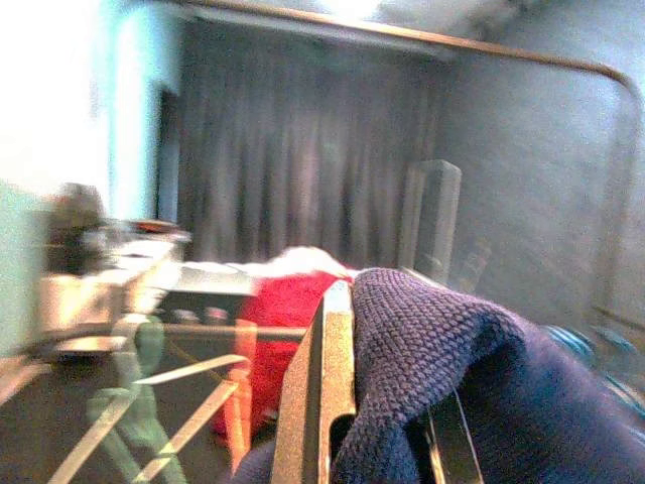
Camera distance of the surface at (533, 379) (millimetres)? Close to 72 millimetres.
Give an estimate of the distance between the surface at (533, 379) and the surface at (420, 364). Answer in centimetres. 2.5 centimetres or so.
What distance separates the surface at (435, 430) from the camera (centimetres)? That's 6.4 centimetres.
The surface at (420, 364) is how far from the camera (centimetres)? Looks like 6.2 centimetres.
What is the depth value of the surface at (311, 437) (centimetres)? Depth: 6.7 centimetres.
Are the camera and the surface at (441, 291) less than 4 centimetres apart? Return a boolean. False
